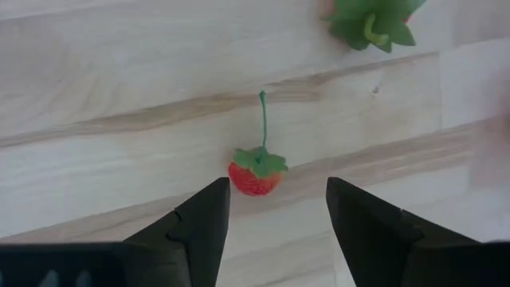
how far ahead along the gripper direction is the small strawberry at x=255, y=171 1.7cm
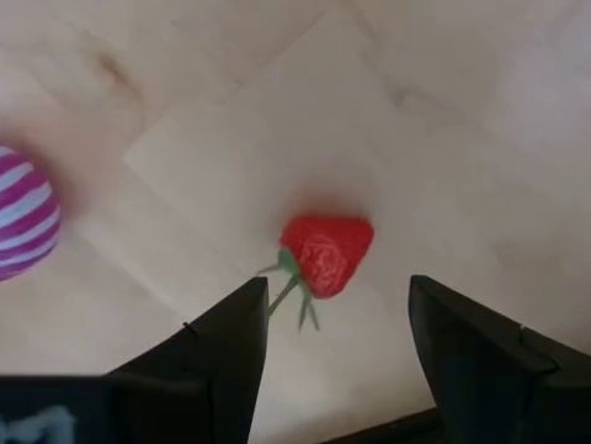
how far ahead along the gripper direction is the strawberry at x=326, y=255 3.1cm
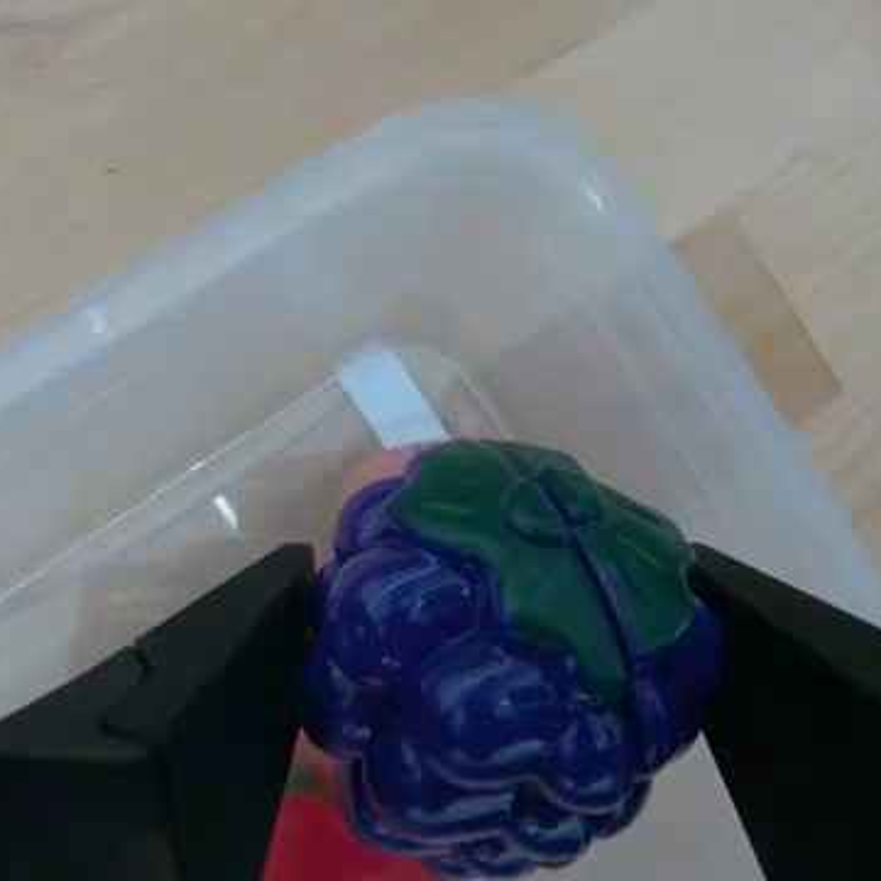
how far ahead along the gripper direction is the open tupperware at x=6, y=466 3.8cm
